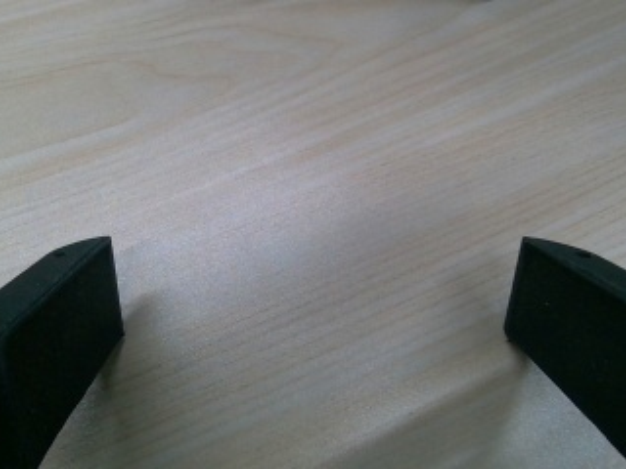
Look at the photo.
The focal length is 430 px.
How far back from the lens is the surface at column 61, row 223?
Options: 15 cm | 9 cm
15 cm
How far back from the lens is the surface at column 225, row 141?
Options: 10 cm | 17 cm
17 cm
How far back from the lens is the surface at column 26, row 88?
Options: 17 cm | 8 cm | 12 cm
17 cm
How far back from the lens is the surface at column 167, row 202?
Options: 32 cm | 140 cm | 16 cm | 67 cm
16 cm
